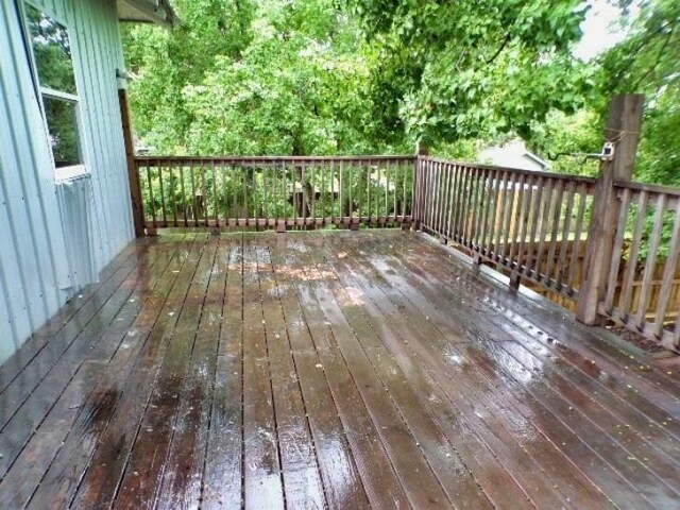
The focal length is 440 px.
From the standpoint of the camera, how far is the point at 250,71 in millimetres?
7336

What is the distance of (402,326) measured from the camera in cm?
292

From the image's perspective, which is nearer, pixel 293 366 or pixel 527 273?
pixel 293 366

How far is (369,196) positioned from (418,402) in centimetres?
412

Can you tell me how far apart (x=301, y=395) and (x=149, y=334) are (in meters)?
1.21

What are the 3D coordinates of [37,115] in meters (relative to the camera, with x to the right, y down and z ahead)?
(-2.01, -0.93, 2.93)

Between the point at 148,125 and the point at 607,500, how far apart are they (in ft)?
33.2

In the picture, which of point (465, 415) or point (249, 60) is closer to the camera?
point (465, 415)

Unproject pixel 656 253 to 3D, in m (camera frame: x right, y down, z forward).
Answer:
(1.77, -0.01, 2.47)

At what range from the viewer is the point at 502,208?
383 centimetres

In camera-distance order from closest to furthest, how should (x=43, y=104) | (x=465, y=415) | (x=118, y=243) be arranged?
(x=465, y=415) < (x=43, y=104) < (x=118, y=243)

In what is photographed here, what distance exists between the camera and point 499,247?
12.8 ft

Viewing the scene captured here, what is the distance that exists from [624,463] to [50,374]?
104 inches

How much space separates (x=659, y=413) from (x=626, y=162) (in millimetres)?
1447

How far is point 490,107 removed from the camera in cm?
380

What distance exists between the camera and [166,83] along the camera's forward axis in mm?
8945

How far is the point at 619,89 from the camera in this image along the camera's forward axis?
4.18m

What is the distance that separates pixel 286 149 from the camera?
26.1ft

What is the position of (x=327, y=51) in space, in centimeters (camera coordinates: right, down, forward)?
(-21, -344, 745)

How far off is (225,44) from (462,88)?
6.87 metres

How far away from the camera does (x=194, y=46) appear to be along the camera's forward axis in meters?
9.05

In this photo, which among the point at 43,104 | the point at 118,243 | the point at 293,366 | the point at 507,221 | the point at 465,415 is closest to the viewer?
the point at 465,415

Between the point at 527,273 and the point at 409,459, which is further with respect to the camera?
the point at 527,273
